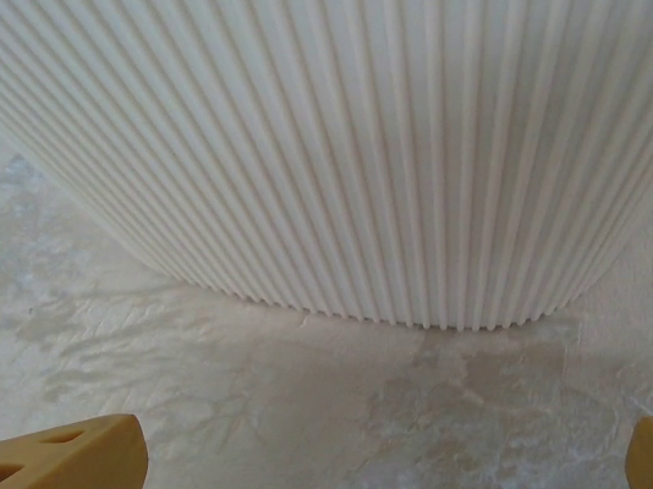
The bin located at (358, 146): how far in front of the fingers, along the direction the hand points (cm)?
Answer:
2.1 cm
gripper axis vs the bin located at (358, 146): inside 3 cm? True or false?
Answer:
False
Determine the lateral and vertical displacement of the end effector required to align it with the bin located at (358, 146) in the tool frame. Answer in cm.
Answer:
Left 0.5 cm / up 5.2 cm
